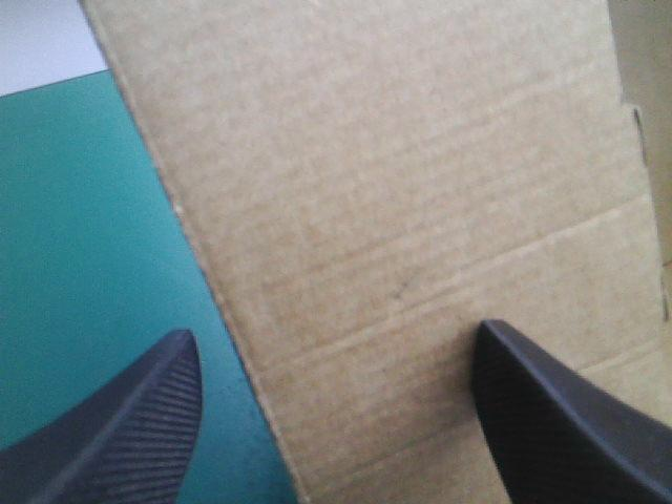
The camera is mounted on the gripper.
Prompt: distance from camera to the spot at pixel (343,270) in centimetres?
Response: It's roughly 11.0 centimeters from the lens.

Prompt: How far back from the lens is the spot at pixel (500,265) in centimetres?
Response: I'd say 11.7 centimeters.

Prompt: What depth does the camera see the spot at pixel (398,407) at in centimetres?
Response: 11.9 centimeters, roughly.

